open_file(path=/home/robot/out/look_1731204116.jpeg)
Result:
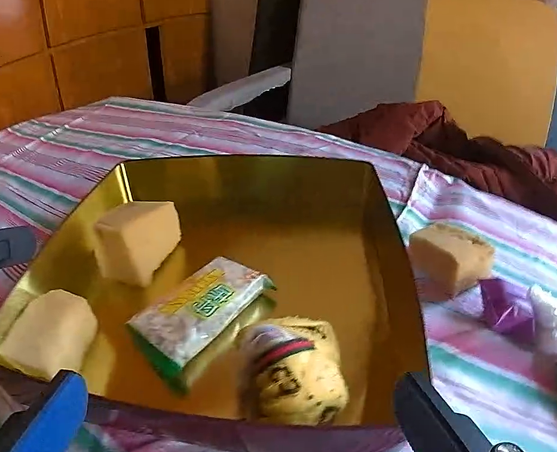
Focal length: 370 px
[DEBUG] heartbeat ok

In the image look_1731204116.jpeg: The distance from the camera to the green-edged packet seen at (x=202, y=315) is 235mm.
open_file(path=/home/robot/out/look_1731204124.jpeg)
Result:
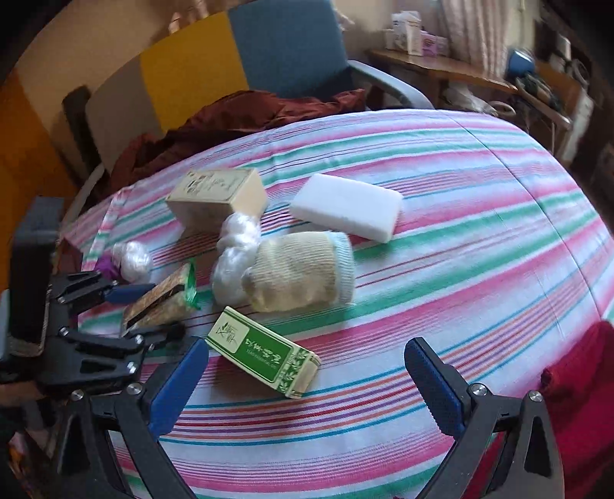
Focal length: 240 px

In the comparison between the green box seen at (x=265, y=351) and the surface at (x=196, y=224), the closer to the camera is the green box seen at (x=265, y=351).
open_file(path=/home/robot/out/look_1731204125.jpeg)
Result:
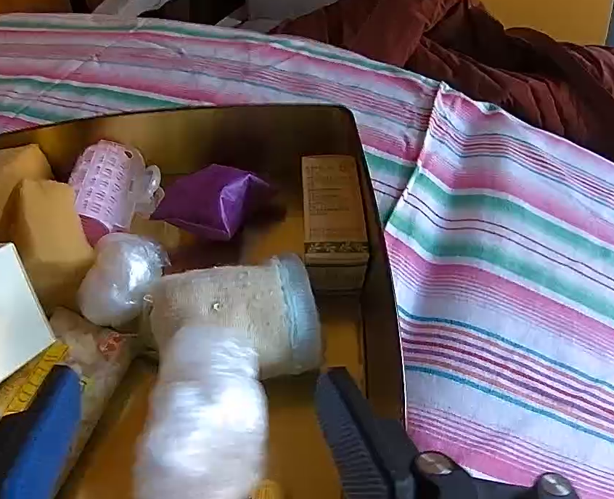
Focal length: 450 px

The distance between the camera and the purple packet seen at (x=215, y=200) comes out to 226mm.
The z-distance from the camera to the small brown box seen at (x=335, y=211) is 222mm.
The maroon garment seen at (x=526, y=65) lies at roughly 427mm from the camera.
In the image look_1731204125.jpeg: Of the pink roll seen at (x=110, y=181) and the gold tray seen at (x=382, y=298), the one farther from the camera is the pink roll.
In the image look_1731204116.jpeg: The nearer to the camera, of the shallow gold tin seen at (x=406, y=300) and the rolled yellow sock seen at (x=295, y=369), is the rolled yellow sock.
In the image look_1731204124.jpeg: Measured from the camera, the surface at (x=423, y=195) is 220mm away.
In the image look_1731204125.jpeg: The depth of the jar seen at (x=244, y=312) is 176mm.
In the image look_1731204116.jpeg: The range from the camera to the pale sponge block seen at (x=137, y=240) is 276mm.
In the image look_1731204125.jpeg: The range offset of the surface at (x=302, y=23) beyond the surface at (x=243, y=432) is 361mm.
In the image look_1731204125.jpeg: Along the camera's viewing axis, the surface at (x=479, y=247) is 259mm out.
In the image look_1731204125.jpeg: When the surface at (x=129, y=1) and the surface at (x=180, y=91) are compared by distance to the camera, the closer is the surface at (x=180, y=91).
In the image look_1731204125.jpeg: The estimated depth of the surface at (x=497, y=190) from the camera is 290mm.
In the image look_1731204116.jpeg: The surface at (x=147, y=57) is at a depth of 1145mm.
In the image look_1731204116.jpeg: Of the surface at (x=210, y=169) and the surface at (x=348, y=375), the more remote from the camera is the surface at (x=210, y=169).
